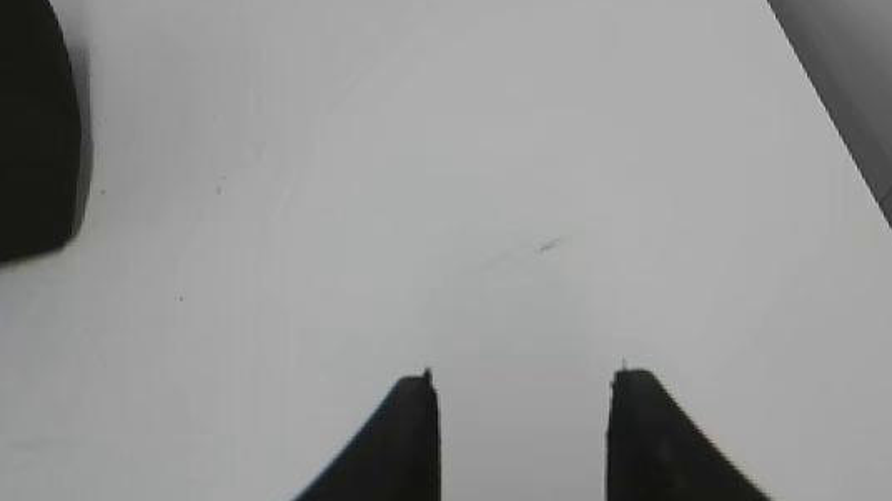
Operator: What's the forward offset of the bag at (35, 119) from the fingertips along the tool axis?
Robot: approximately 10.5 inches
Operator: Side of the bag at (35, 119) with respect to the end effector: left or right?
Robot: left
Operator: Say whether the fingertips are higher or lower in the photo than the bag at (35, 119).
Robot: lower
